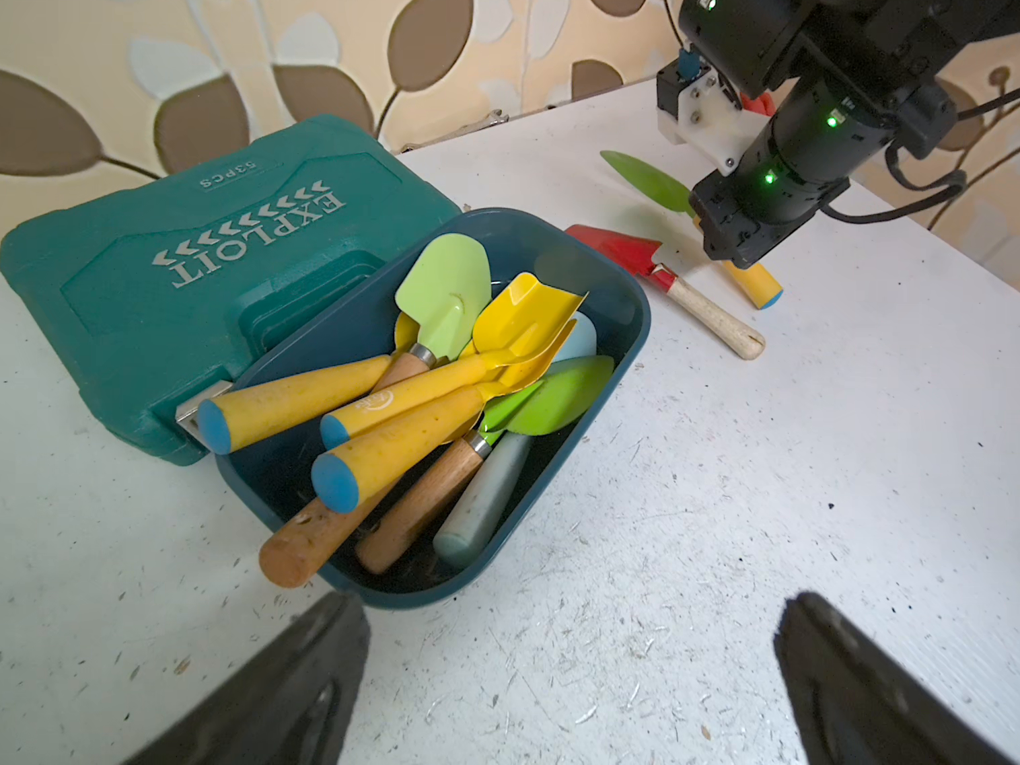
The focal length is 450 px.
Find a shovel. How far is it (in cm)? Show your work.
Position in the image: (631, 250)
Opposite edges: (601, 229), (764, 345)
Apparent size = √((764 − 601)² + (345 − 229)²) = 200 px
Physical size ≈ 17.1 cm
Distance from the camera = focal length × physical size ÷ apparent size = 450 × 17.1 ÷ 200 = 38.5 cm
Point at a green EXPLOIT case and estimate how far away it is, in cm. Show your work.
Position in the image: (169, 278)
Opposite edges: (72, 376), (341, 120)
Apparent size = √((341 − 72)² + (376 − 120)²) = 371 px
Physical size ≈ 25.4 cm
Distance from the camera = focal length × physical size ÷ apparent size = 450 × 25.4 ÷ 371 = 30.8 cm
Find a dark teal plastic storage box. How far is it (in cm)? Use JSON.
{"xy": [348, 334], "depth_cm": 28.2}
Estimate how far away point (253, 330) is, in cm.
28.9
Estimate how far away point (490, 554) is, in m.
0.208
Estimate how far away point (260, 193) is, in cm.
33.0
